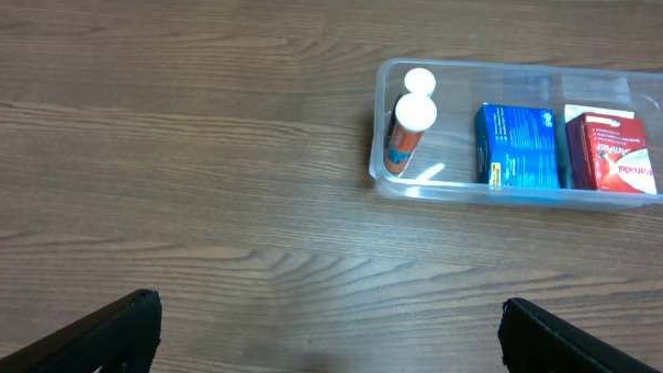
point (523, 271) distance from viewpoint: 0.403 metres
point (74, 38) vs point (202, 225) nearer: Point (202, 225)
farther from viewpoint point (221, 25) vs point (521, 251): Point (221, 25)
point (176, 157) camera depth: 0.433 metres
